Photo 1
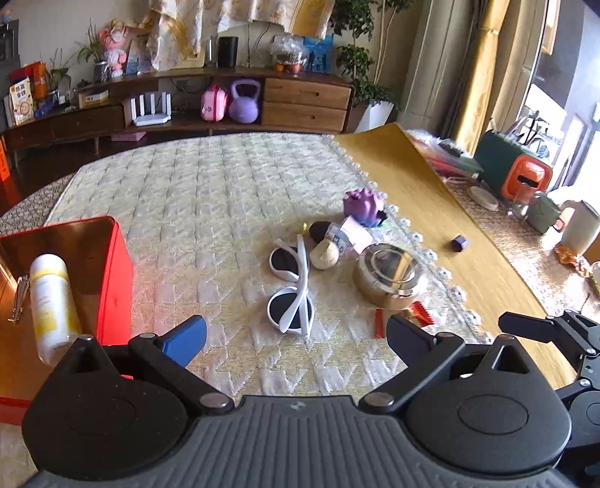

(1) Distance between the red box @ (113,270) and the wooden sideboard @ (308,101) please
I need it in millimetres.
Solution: 1538 mm.
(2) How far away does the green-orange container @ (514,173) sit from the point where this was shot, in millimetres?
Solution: 471 mm.
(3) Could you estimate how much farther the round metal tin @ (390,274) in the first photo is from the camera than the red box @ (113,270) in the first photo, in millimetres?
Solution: 82 mm.
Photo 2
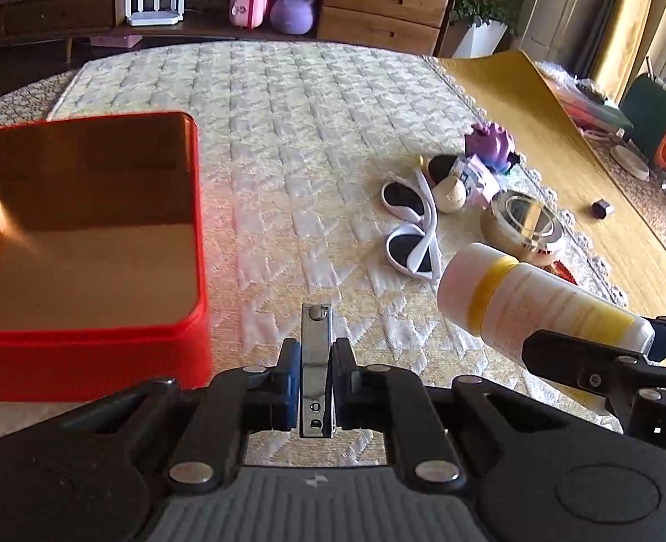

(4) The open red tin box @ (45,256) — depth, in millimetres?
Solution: 234 mm.
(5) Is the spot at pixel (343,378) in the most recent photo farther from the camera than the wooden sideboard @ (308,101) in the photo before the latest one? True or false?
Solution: False.
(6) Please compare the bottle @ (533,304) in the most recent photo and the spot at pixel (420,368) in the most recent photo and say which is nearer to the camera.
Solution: The bottle @ (533,304) in the most recent photo.
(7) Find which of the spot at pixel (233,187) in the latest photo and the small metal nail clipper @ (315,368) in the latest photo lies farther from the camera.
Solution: The spot at pixel (233,187) in the latest photo.
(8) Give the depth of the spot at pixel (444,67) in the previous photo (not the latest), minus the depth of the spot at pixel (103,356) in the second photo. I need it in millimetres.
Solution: 1088 mm.
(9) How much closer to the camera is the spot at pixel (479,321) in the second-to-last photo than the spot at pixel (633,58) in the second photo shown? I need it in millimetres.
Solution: 964 mm.
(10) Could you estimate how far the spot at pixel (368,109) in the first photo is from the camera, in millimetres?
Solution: 1488 mm.
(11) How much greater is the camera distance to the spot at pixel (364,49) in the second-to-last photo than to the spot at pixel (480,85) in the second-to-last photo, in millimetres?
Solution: 258 mm.
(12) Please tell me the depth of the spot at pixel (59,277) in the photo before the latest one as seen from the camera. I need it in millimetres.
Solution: 179 mm.
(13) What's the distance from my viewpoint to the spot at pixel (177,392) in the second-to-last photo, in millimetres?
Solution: 61 mm.
